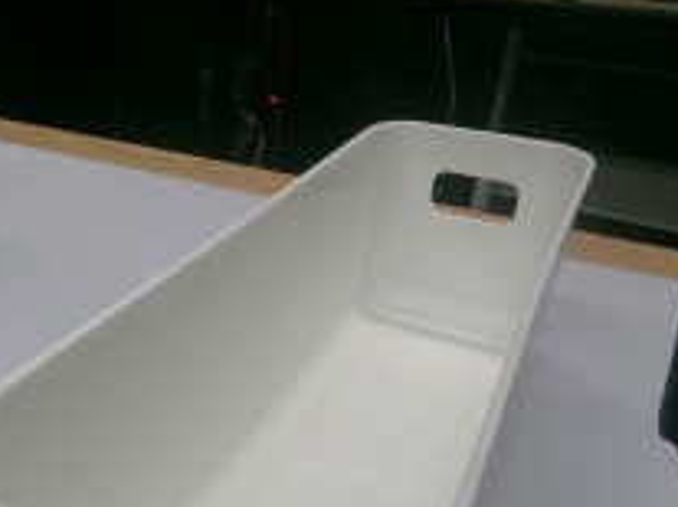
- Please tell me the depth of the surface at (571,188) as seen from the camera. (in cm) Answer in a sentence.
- In this image, the depth of the surface at (571,188) is roughly 32.4 centimetres.
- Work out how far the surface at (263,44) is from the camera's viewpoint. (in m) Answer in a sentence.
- The range from the camera to the surface at (263,44) is 2.123 metres.
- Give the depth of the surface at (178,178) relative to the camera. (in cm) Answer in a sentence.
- The surface at (178,178) has a depth from the camera of 52.6 centimetres.
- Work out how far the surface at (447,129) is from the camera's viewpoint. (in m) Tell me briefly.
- The depth of the surface at (447,129) is 0.341 metres.
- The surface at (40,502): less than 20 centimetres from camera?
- yes
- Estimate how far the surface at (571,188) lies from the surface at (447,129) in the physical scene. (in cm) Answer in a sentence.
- The actual distance between the surface at (447,129) and the surface at (571,188) is close to 6.1 centimetres.
